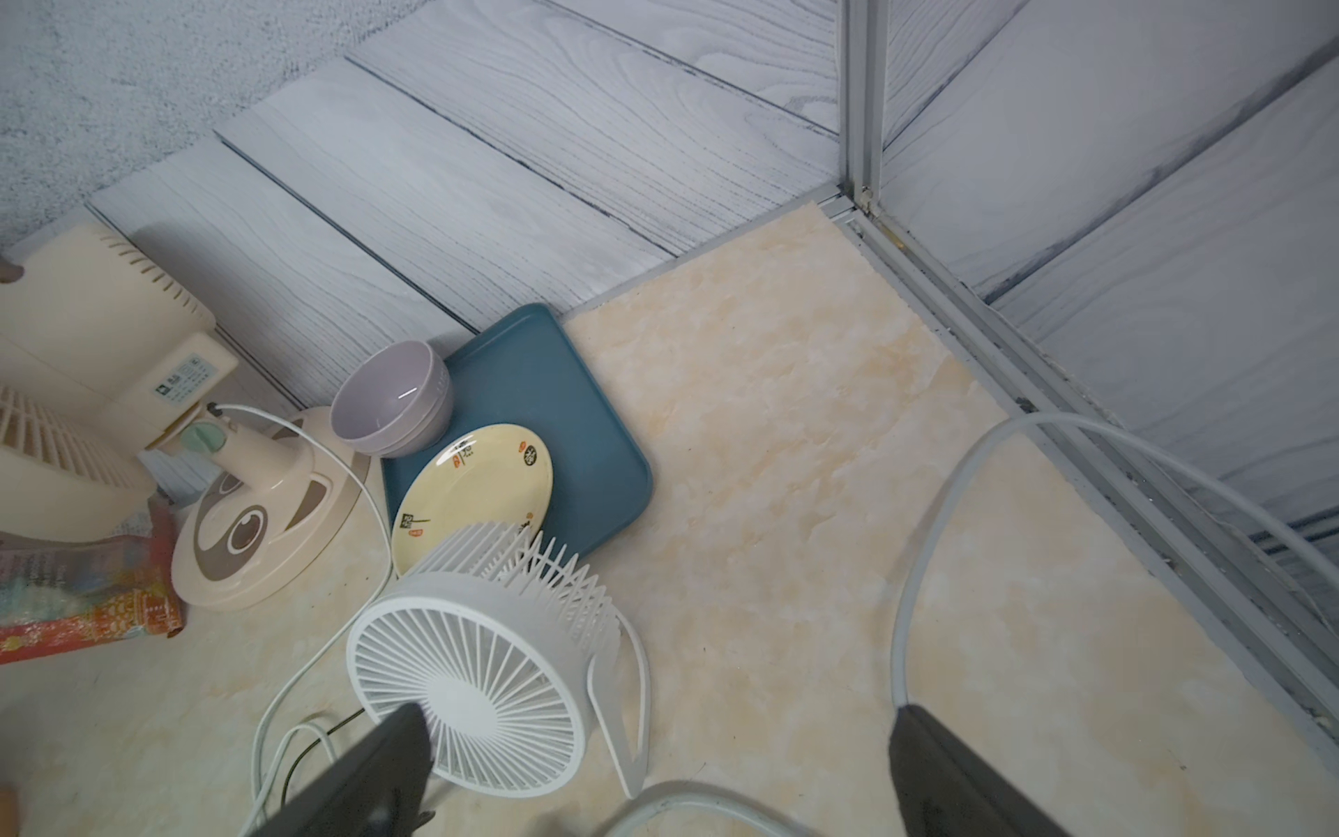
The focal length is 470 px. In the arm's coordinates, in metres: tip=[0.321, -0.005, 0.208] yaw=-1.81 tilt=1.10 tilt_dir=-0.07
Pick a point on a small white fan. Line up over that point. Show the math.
Small white fan: at (477, 688)
Going straight down, the gripper lands at: (781, 756)
Gap right in the picture ~ -0.126 m
Gap up in the picture ~ 0.021 m
Picture right, in the arm's axes = (cos(yaw), sin(yaw)) = (cos(-1.81), sin(-1.81)) = (-0.237, -0.972)
Picture up, in the arm's axes = (-sin(yaw), cos(yaw)) = (0.972, -0.237)
Move = gap right * picture right + gap up * picture up = -0.126 * (-0.237, -0.972) + 0.021 * (0.972, -0.237) = (0.050, 0.117) m
Target = tip + move = (0.321, -0.005) + (0.050, 0.117) = (0.371, 0.112) m
Length of the move = sqrt(0.050**2 + 0.117**2) = 0.127 m
Lined up to begin with (within 0.02 m)? 0.127 >= 0.02, so no
